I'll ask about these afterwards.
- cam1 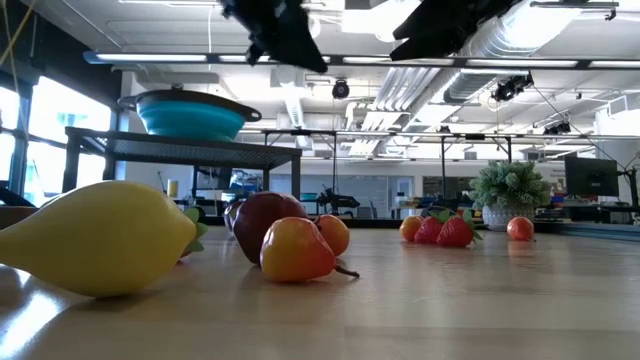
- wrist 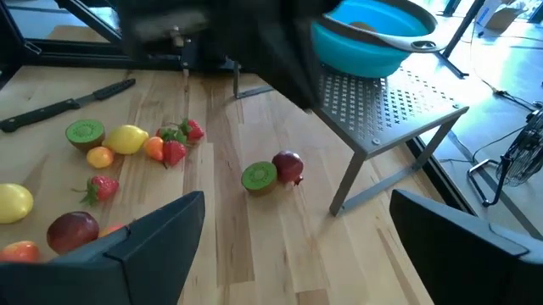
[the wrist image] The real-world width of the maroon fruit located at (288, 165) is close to 3.9 centimetres.
